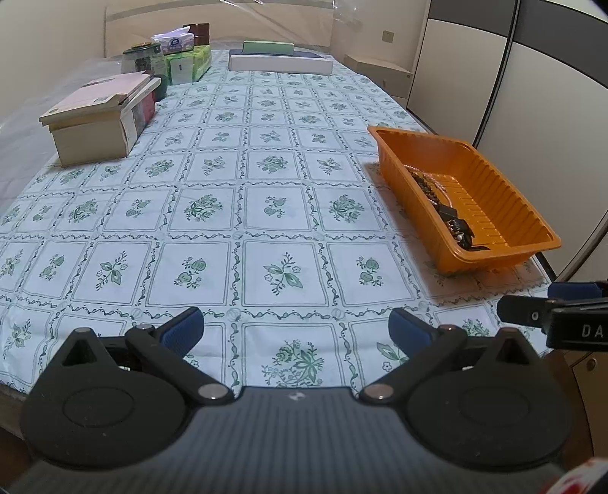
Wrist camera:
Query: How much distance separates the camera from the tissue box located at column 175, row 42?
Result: Approximately 67.6 cm.
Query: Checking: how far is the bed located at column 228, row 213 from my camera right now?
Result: The bed located at column 228, row 213 sits about 31.8 cm away.
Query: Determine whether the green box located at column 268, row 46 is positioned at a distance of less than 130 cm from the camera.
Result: Yes.
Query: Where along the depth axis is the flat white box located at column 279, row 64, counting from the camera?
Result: Looks like 82.7 cm.
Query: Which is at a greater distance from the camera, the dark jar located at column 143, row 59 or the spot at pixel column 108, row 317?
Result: The dark jar located at column 143, row 59 sits farther back.
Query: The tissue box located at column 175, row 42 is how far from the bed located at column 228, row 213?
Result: roughly 76.3 cm
